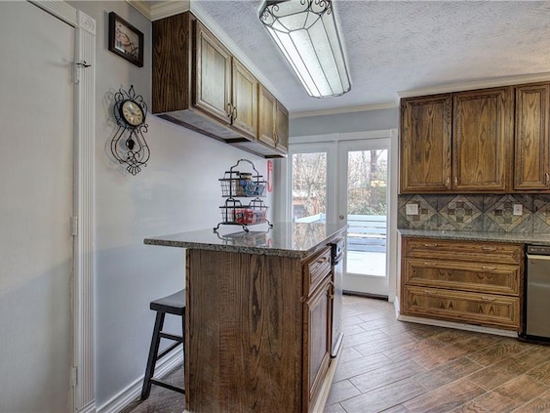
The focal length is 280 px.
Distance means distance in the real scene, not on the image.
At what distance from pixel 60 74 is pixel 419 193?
126 inches

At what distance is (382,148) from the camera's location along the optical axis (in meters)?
3.56

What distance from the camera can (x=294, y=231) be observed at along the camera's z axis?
75.8 inches

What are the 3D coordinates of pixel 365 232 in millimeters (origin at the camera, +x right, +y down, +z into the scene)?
(1191, 345, 3662)

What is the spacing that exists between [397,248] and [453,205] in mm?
800

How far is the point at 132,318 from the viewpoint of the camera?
1.80 metres

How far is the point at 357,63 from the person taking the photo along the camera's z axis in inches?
99.5

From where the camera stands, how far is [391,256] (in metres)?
3.51

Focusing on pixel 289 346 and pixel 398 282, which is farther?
pixel 398 282

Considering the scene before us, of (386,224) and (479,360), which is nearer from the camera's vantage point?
(479,360)

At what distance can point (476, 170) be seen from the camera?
9.28 feet

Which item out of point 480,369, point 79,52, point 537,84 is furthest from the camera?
point 537,84

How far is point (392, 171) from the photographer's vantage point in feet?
11.5

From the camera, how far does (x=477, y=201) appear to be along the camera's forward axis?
3071 millimetres

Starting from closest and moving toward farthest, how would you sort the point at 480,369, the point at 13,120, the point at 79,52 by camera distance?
the point at 13,120, the point at 79,52, the point at 480,369

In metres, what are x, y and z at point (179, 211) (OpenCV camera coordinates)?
(-0.73, 0.04, 2.21)

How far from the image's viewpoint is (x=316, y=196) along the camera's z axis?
394 centimetres

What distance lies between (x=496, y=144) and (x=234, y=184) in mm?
2659

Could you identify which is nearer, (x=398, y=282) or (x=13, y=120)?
(x=13, y=120)

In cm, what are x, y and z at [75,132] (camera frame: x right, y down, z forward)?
(-100, -37, 146)

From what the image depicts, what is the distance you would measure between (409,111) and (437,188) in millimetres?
907

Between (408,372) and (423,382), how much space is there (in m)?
0.13

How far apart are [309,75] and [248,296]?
1.99m
